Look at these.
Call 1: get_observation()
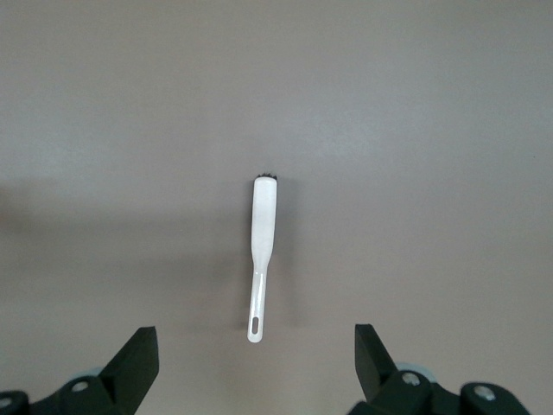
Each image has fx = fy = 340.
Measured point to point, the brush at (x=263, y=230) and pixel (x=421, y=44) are 42 cm apart.
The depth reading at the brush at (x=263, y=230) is 56 cm.
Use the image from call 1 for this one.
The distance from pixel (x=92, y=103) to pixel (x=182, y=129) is 17 cm.
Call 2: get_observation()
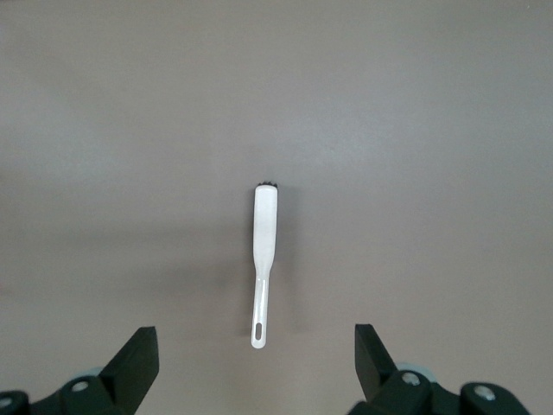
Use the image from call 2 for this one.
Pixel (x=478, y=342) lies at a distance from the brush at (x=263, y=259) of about 45 cm.
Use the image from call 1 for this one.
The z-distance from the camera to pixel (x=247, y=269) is 63 cm.
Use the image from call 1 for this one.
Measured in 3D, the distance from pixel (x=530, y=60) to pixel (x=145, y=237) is 75 cm.
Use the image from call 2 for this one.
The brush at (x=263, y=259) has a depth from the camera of 58 cm.
